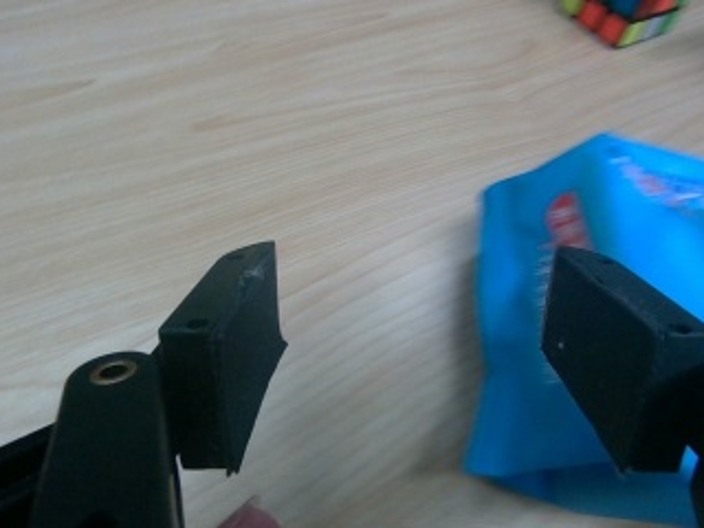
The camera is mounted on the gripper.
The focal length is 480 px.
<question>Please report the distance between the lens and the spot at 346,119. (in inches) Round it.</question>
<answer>It's 9 inches away.</answer>
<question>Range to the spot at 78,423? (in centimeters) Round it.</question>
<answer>Depth: 6 centimeters.</answer>
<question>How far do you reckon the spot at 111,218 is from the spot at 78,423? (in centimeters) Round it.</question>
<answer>My estimate is 16 centimeters.</answer>
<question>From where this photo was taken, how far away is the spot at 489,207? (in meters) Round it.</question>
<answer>0.18 meters from the camera.</answer>
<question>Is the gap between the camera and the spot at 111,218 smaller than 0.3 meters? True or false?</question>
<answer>true</answer>
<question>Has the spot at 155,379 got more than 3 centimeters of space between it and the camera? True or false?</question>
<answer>true</answer>
